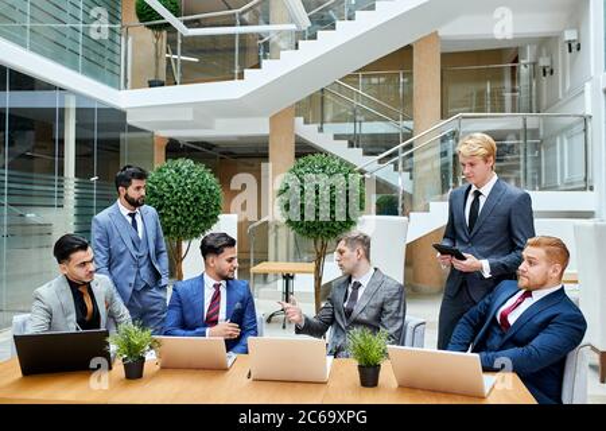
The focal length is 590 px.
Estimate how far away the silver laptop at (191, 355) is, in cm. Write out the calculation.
Edges: (157, 352), (235, 354)
Physical span: about 25.4 cm
Span in the image = sqrt((235 - 157)^2 + (354 - 352)^2) = 78 px
Distance from the camera = focal length * physical span / span in the image = 590 * 25.4 / 78 = 192.1 cm
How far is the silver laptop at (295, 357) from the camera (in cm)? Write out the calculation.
Edges: (248, 356), (332, 360)
Physical span: about 25.0 cm
Span in the image = sqrt((332 - 248)^2 + (360 - 356)^2) = 84 px
Distance from the camera = focal length * physical span / span in the image = 590 * 25.0 / 84 = 175.6 cm
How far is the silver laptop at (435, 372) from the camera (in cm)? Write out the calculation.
Edges: (390, 363), (494, 378)
Physical span: about 29.0 cm
Span in the image = sqrt((494 - 390)^2 + (378 - 363)^2) = 105 px
Distance from the camera = focal length * physical span / span in the image = 590 * 29.0 / 105 = 163.0 cm
